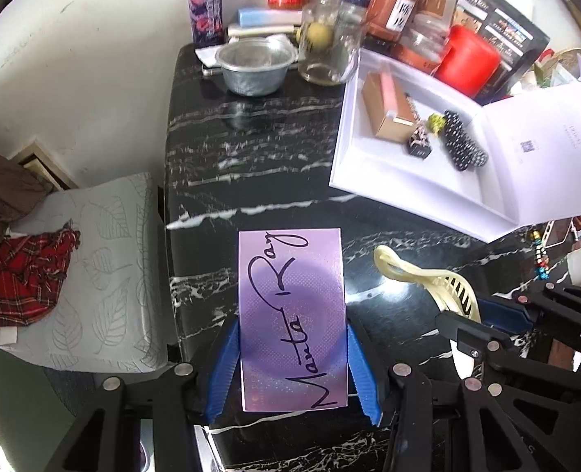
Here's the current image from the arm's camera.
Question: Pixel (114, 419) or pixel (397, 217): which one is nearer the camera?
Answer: Pixel (114, 419)

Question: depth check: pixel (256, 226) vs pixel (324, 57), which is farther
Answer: Pixel (324, 57)

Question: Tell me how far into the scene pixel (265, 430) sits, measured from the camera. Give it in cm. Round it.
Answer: 16 cm

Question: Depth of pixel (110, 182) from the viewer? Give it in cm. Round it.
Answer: 53 cm

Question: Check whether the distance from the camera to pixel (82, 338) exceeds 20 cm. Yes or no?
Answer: Yes

